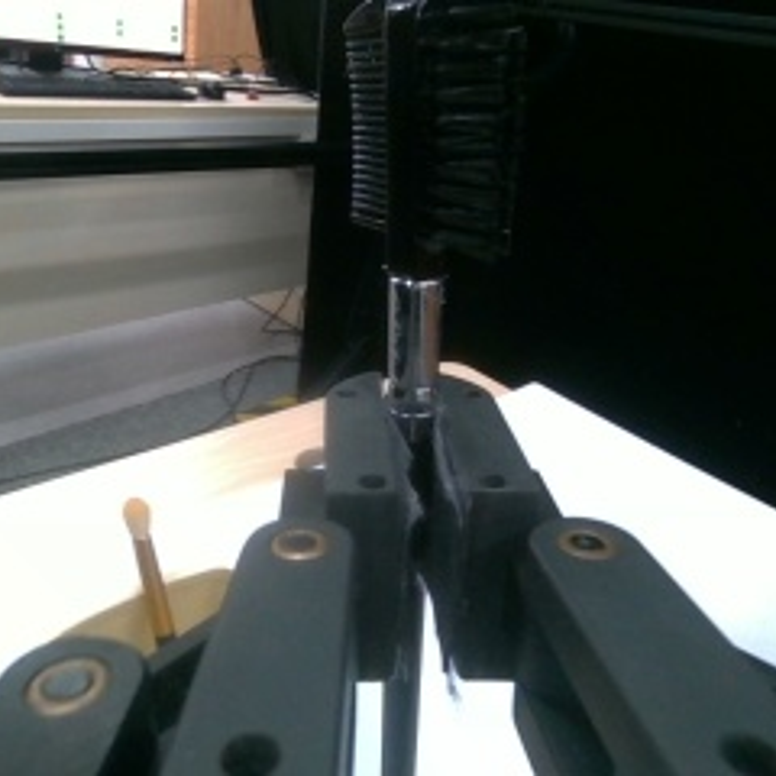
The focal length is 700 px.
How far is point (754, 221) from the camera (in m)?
1.024
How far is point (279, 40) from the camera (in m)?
1.939
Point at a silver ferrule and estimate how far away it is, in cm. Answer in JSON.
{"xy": [415, 295], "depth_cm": 8.8}
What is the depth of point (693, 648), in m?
0.057
